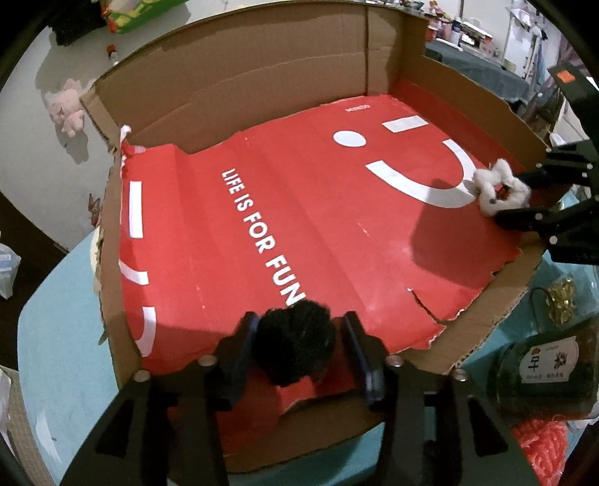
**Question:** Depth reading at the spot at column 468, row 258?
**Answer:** Maybe 13.2 cm.

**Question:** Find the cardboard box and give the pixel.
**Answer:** column 261, row 82

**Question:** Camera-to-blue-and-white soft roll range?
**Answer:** There isn't a blue-and-white soft roll in this view.

